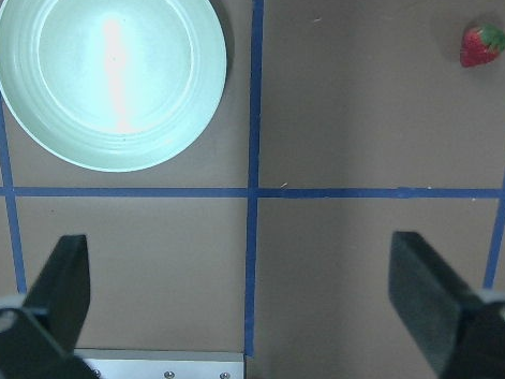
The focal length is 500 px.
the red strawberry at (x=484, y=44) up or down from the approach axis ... Up.
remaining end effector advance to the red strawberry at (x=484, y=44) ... 0.266 metres.
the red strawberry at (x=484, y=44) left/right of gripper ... Right.
